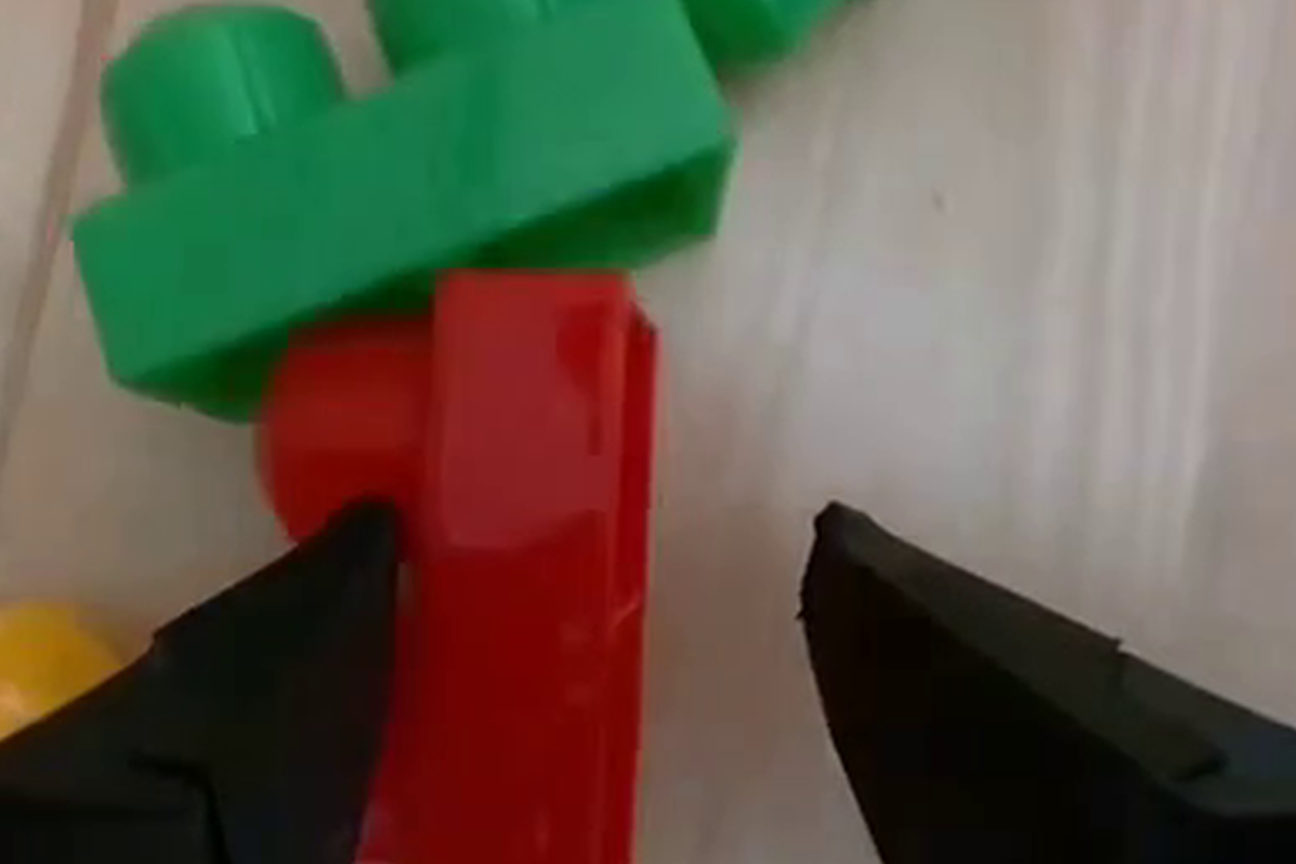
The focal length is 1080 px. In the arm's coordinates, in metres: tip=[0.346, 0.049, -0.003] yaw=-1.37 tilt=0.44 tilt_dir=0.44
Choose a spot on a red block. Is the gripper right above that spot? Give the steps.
Red block: at (520, 564)
Where the gripper would land: (612, 550)
Error right in the image ≈ -0.007 m
Error up in the image ≈ 0.001 m
Image right, in the arm's axes = (cos(yaw), sin(yaw)) = (cos(-1.37), sin(-1.37)) = (0.199, -0.980)
Image up, in the arm's axes = (-sin(yaw), cos(yaw)) = (0.980, 0.199)
Move = error right × image right + error up × image up = -0.007 × (0.199, -0.980) + 0.001 × (0.980, 0.199) = (0.000, 0.007) m
Goal = tip + move = (0.346, 0.049) + (0.000, 0.007) = (0.346, 0.056) m
Distance to move = √(0.000² + 0.007²) = 0.007 m
Lined up (within 0.02 m)? 0.007 < 0.02, so yes
